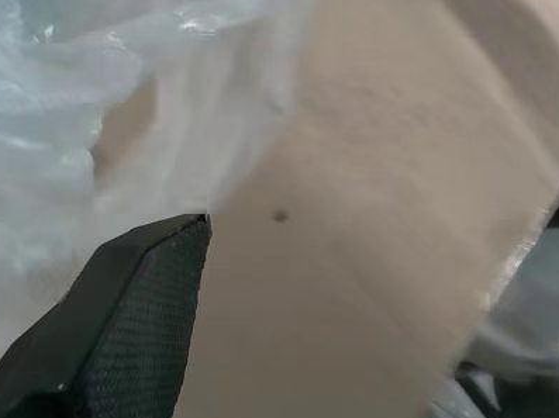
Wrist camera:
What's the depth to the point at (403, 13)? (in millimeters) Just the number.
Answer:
238
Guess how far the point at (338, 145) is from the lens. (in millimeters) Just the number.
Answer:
196
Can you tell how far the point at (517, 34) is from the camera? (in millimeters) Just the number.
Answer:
275
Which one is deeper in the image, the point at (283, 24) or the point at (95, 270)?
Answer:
point at (283, 24)
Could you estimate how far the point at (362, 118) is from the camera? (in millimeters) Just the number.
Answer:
205
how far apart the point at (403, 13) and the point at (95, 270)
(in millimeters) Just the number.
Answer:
203
